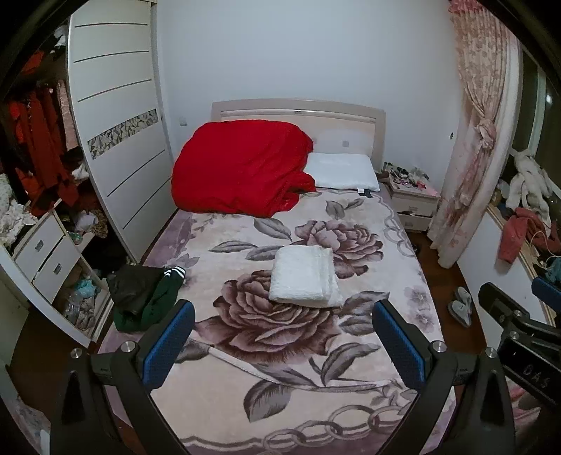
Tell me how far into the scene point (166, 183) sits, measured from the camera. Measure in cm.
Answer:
177.5 cm.
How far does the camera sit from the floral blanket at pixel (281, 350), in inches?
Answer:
25.2 in.
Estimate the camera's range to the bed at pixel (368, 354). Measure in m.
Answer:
0.610 m.
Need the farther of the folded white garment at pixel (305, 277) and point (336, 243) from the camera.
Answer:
Point (336, 243).
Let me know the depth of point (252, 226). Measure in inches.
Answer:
44.0 in.
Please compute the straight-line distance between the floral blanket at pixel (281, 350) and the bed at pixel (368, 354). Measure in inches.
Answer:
12.0 in.
